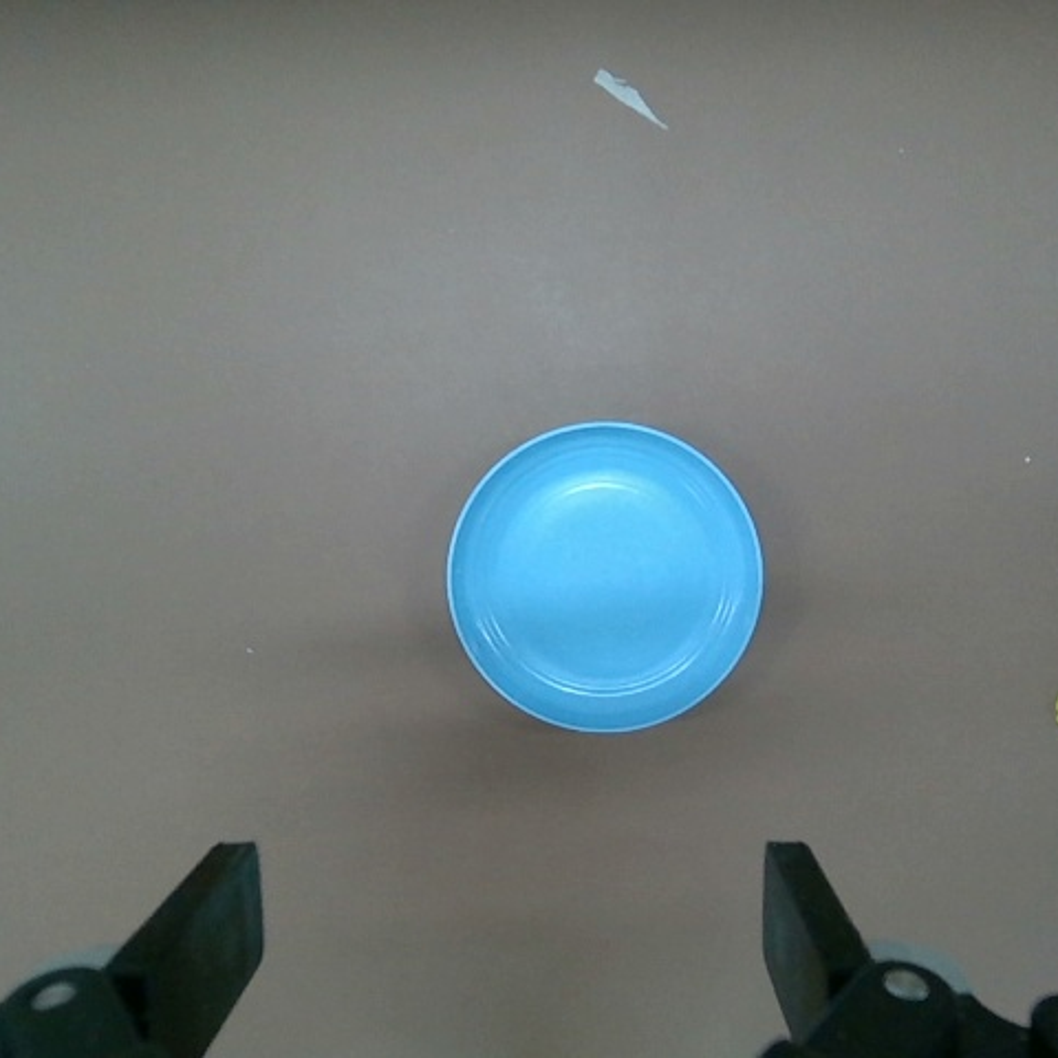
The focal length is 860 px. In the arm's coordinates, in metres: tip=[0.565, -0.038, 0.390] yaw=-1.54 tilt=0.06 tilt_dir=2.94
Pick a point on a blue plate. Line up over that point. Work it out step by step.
Blue plate: at (602, 552)
Spot straight below the gripper: (561, 546)
Gap right in the picture ≈ 0.026 m
Gap up in the picture ≈ -0.005 m
Picture right, in the arm's axes = (cos(yaw), sin(yaw)) = (cos(-1.54), sin(-1.54)) = (0.031, -1.000)
Picture up, in the arm's axes = (-sin(yaw), cos(yaw)) = (1.000, 0.031)
Move = gap right · picture right + gap up · picture up = 0.026 · (0.031, -1.000) + (-0.005) · (1.000, 0.031) = (-0.004, -0.026) m
Goal = tip + move = (0.565, -0.038) + (-0.004, -0.026) = (0.561, -0.064) m
Distance to move = √((-0.004)² + (-0.026)²) = 0.026 m
Lined up already (within 0.02 m)? 0.026 ≥ 0.02, so no
